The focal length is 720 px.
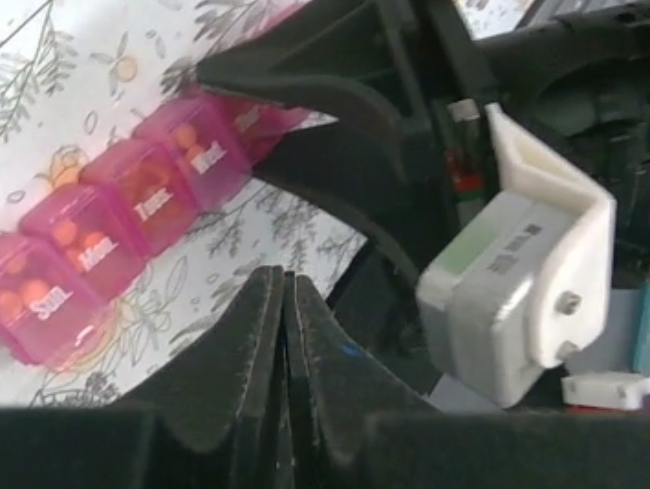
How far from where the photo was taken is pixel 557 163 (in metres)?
0.184

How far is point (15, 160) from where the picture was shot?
243 mm

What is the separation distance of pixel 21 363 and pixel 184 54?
0.448ft

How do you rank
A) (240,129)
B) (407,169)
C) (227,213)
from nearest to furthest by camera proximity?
1. (407,169)
2. (240,129)
3. (227,213)

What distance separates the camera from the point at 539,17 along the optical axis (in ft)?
1.713

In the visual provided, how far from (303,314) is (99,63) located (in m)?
0.186

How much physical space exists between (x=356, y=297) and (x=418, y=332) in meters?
0.070

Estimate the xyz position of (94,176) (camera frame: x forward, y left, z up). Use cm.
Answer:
(25.5, 8.3, 2.4)

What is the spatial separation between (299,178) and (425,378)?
23.7 cm

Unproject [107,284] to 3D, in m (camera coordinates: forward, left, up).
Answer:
(0.255, 0.078, -0.014)

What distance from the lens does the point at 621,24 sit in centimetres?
23.3

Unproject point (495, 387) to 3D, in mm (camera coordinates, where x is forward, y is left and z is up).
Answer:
(181, -42, -35)

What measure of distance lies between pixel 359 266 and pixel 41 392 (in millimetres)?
198

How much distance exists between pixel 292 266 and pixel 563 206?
201mm

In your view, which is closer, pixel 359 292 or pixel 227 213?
pixel 227 213

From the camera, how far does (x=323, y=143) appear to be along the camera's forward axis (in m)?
0.299

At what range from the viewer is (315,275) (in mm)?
379

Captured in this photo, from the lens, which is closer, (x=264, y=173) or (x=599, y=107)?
(x=599, y=107)

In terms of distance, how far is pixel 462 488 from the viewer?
33 mm

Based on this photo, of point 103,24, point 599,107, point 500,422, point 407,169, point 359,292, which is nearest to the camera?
point 500,422

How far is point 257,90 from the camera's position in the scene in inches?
10.10

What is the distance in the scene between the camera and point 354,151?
291mm

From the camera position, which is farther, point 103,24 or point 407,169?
point 103,24
